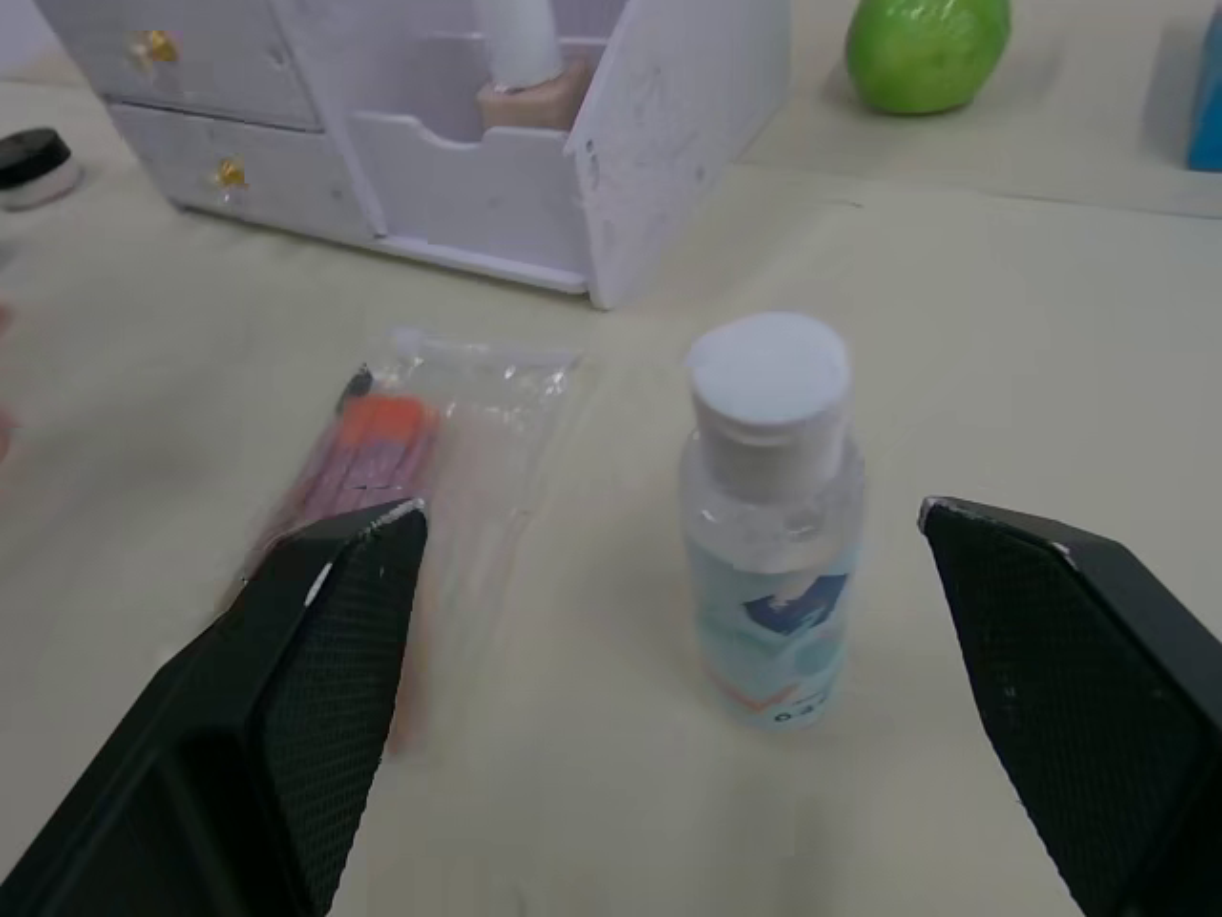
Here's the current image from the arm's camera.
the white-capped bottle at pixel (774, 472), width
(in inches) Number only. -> 1.1
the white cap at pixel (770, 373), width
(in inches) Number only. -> 0.8
